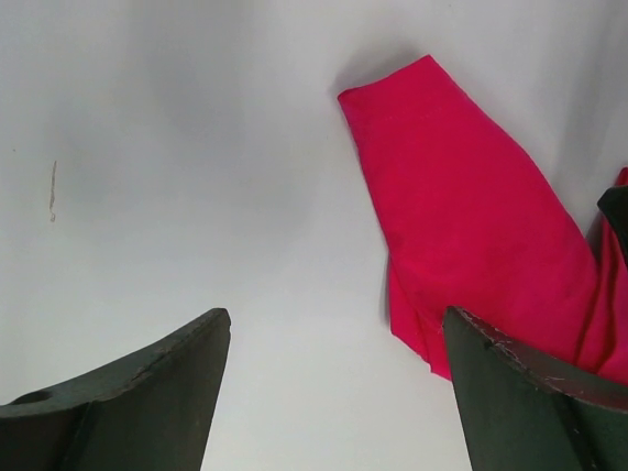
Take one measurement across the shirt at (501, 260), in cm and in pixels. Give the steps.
Actual size: about 12.1 cm
Edge pixels: (416, 352), (558, 199)
Size in pixels = sqrt((558 - 416)^2 + (352 - 199)^2) = 209 px
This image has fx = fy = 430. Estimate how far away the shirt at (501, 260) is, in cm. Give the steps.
Distance = focal length * actual size / size in pixels = 430 * 12.1 / 209 = 24.9 cm
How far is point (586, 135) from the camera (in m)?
0.250
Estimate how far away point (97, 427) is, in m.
0.069
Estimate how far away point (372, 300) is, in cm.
23.7
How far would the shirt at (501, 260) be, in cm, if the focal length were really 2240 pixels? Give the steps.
Distance = focal length * actual size / size in pixels = 2240 * 12.1 / 209 = 129.7 cm
